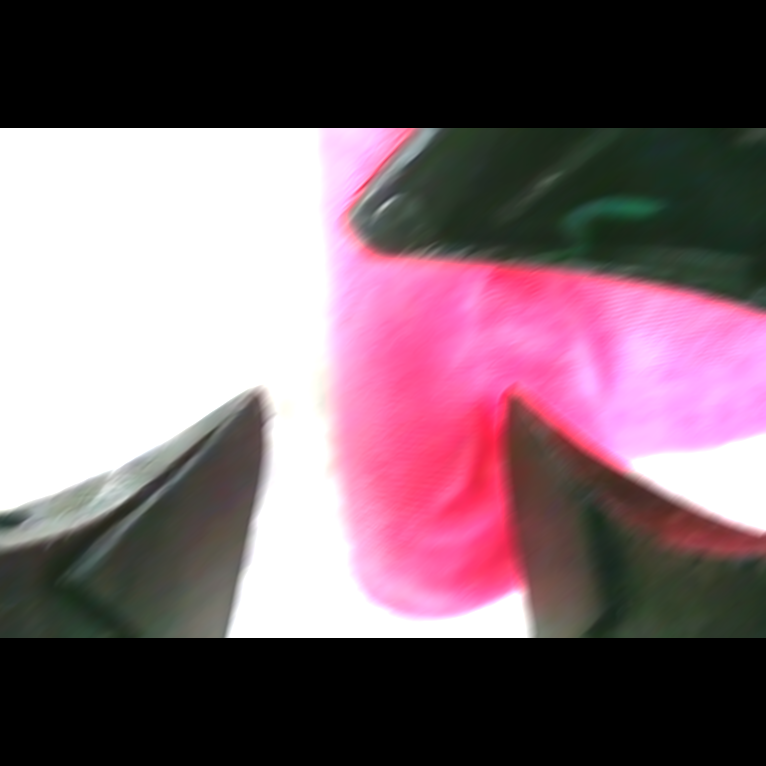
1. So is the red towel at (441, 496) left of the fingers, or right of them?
right
